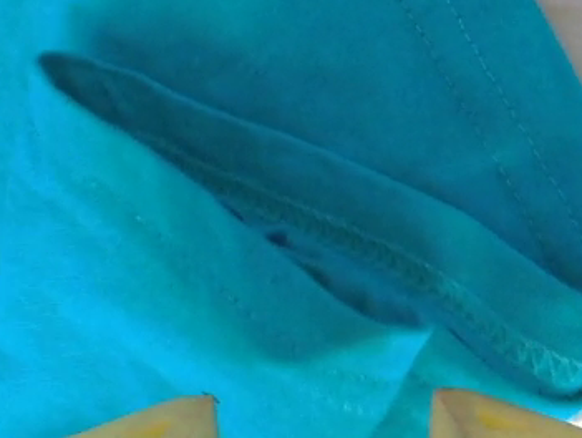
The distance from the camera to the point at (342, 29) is 4.3 inches.
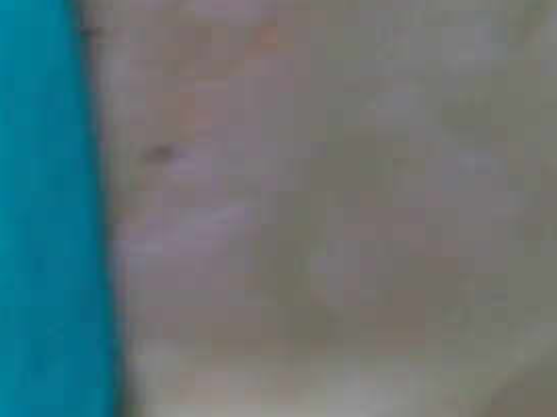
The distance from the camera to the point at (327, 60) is 3.9 inches.
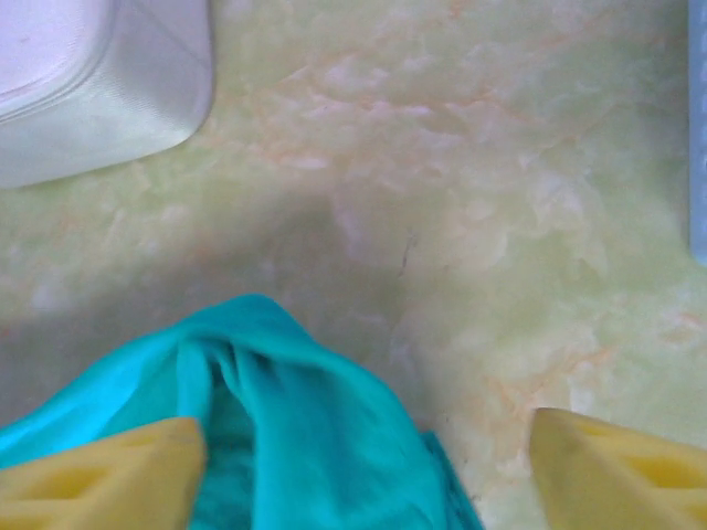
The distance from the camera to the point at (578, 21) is 9.3 inches.
